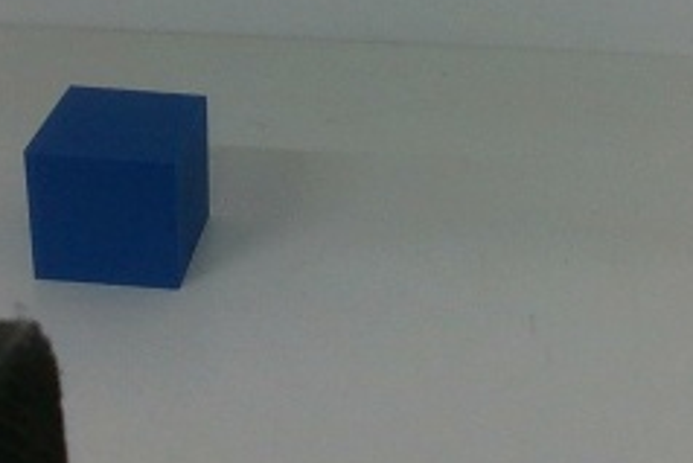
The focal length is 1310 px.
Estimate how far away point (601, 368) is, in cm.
42.4
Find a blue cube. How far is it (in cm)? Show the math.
Pixel: (117, 187)
Edges: (109, 285), (122, 90)
Apparent size = √((122 − 109)² + (285 − 90)²) = 195 px
Real size ≈ 6.9 cm
Distance from the camera = focal length × real size ÷ apparent size = 1310 × 6.9 ÷ 195 = 46.4 cm
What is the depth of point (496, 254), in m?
0.484
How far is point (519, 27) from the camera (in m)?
0.649
